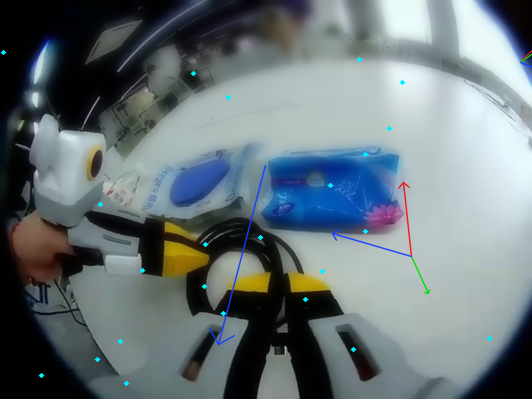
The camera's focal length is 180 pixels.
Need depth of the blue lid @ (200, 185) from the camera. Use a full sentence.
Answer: By my estimate, the blue lid @ (200, 185) is 210 mm from the camera.
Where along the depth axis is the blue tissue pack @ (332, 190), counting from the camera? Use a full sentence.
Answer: By my estimate, the blue tissue pack @ (332, 190) is 161 mm from the camera.
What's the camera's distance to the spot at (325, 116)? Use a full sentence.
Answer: In this image, the depth of the spot at (325, 116) is roughly 279 mm.
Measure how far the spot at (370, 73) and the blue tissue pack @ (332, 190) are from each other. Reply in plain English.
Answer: Straight-line distance, the spot at (370, 73) to the blue tissue pack @ (332, 190): 544 mm.
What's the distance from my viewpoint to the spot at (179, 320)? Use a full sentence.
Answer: Looking through the camera, the spot at (179, 320) is about 121 mm away.
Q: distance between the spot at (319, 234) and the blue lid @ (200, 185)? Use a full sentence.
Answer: The distance from the spot at (319, 234) to the blue lid @ (200, 185) is 156 mm.
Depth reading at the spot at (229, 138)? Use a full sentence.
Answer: In camera coordinates, the spot at (229, 138) has a depth of 315 mm.
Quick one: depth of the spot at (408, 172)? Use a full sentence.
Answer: The photo places the spot at (408, 172) at a depth of 161 mm.
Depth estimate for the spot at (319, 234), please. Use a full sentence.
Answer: The range from the camera to the spot at (319, 234) is 150 mm.
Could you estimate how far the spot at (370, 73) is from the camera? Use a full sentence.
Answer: The spot at (370, 73) lies at roughly 421 mm from the camera.
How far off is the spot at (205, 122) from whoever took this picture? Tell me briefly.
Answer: The spot at (205, 122) is at a depth of 427 mm.
